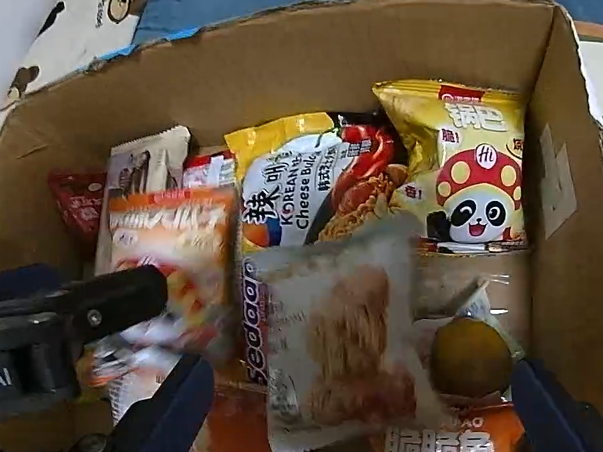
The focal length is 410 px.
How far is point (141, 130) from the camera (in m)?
0.242
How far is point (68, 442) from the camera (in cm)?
23.0
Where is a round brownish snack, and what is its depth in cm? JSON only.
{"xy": [470, 352], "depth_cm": 17.4}
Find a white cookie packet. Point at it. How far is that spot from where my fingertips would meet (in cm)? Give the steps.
Where the fingertips would meet: pixel (363, 358), depth: about 12.9 cm
White cookie packet: pixel (344, 333), depth: about 16.8 cm
Forward = object depth - fingertip depth = 16.8 - 12.9 = 3.9 cm
Right of the fingertips: about -0.8 cm
Down from the fingertips: about 0.0 cm
Total distance = sqrt(forward^2 + right^2 + down^2) = sqrt(3.9^2 + (-0.8)^2 + 0.0^2) = 4.0 cm
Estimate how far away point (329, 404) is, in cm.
16.4
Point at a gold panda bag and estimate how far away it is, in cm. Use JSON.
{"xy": [473, 166], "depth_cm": 17.2}
